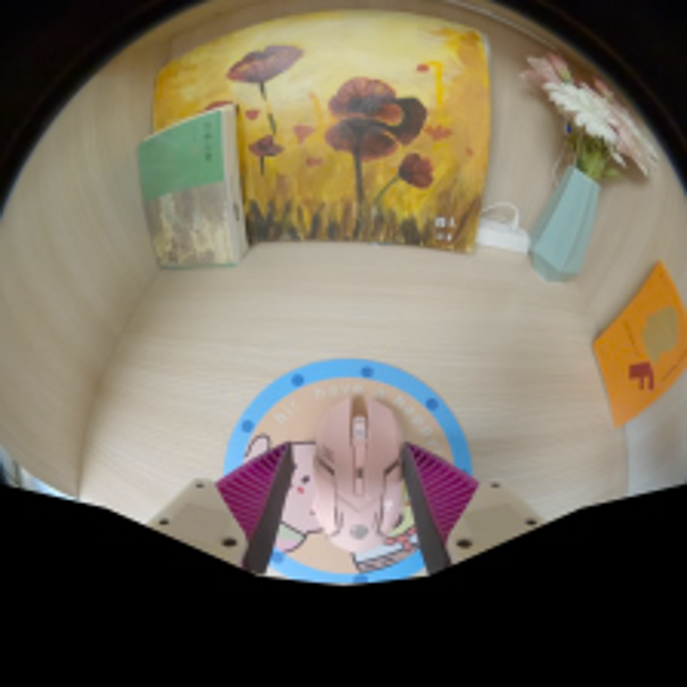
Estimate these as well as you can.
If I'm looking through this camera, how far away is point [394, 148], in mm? about 263 mm
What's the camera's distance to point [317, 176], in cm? about 30.1 cm
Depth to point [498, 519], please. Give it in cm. about 6.7 cm
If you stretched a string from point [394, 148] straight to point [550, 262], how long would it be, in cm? about 28.0 cm
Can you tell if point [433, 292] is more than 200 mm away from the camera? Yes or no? yes
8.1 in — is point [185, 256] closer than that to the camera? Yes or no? no
